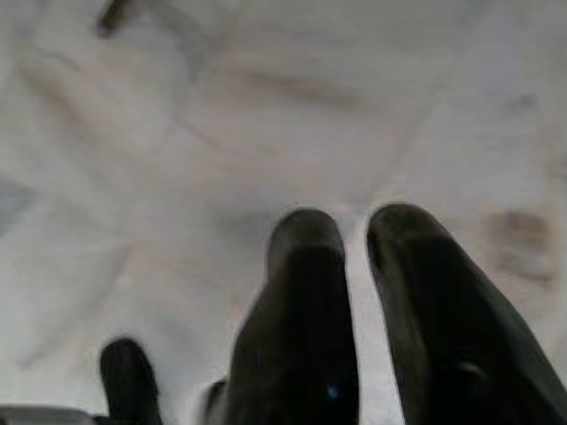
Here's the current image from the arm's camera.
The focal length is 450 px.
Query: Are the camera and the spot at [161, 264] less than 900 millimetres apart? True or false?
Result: True.
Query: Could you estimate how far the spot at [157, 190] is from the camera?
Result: 677 millimetres.
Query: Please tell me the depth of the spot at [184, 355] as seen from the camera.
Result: 642 millimetres.
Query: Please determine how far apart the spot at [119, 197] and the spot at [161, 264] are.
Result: 120 millimetres.
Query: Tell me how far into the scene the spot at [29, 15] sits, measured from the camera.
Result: 816 millimetres.
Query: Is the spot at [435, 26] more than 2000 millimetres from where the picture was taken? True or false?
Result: False.
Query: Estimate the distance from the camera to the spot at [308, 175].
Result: 666 millimetres.
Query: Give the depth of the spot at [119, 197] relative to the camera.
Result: 680 millimetres.
